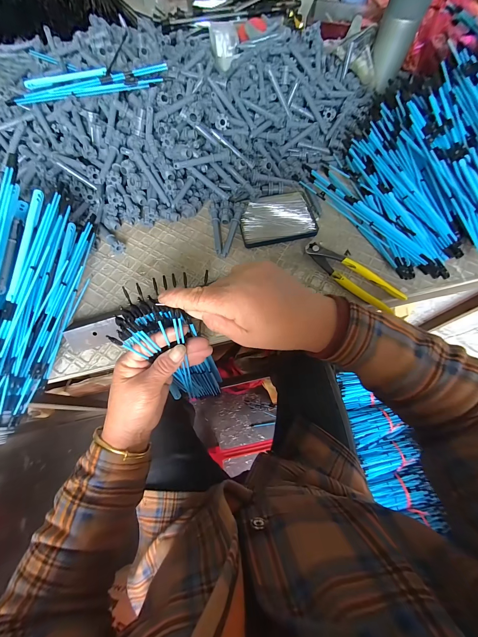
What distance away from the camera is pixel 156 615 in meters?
0.18

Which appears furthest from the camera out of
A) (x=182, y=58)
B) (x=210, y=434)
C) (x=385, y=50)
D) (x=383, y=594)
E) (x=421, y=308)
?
(x=210, y=434)

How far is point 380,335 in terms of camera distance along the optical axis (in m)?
0.21

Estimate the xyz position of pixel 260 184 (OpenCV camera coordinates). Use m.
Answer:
(0.039, -0.240, 0.455)

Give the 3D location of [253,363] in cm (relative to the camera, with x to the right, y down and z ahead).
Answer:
(5.7, 17.6, 99.2)

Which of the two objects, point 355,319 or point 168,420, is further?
point 168,420

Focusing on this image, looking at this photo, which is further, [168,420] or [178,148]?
[168,420]

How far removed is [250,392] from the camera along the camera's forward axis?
3.473ft

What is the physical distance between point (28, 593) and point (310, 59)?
863 mm

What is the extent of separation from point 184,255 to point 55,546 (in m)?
0.38

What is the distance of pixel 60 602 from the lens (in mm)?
231

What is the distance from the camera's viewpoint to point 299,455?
450 mm

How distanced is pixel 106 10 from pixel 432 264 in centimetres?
95.8

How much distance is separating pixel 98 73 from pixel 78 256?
1.051ft

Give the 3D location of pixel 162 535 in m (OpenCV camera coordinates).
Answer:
(-0.122, 0.345, 0.403)

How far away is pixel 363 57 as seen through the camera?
1.647 ft

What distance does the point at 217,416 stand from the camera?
3.369 ft

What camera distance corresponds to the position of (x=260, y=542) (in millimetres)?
216

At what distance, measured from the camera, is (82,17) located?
0.60 m

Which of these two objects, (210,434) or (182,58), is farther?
(210,434)

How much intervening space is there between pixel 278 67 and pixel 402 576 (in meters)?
0.72

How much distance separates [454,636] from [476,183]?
48.7 centimetres

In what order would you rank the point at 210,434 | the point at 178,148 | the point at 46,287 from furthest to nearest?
the point at 210,434
the point at 178,148
the point at 46,287
